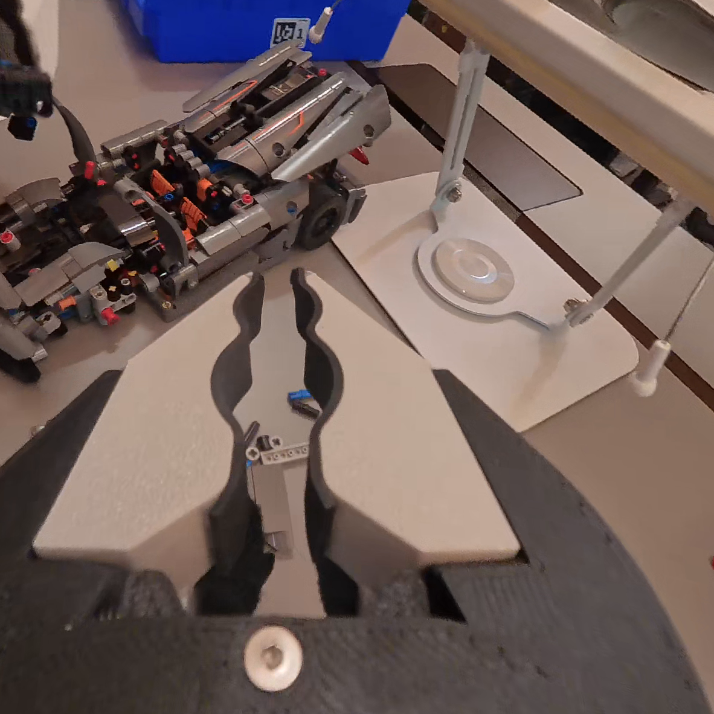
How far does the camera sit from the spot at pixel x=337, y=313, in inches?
I'd estimate 4.4 in.

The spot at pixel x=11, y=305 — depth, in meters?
0.214 m from the camera.

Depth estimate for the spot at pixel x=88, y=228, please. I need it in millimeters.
Looks like 255 mm.

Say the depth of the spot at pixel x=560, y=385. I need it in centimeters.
Roughly 34.7 cm.

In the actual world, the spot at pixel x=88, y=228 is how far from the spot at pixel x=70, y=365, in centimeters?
My estimate is 7.9 cm.

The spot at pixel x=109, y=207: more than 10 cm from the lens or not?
yes

